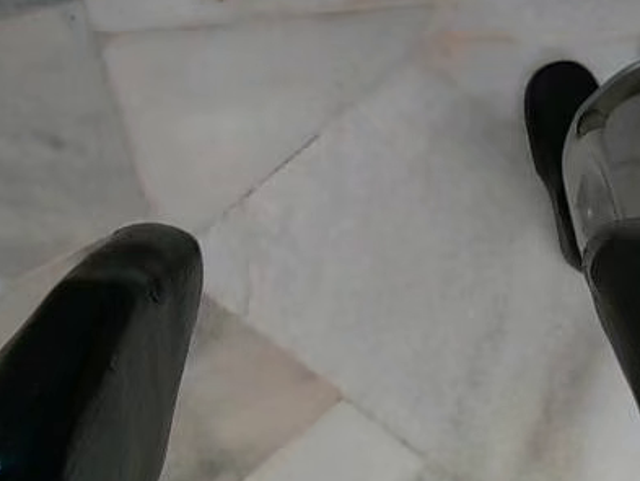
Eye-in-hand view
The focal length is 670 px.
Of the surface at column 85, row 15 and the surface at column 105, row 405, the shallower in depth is the surface at column 105, row 405.
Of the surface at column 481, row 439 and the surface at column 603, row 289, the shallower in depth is the surface at column 603, row 289.
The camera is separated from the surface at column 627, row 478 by 628 mm.
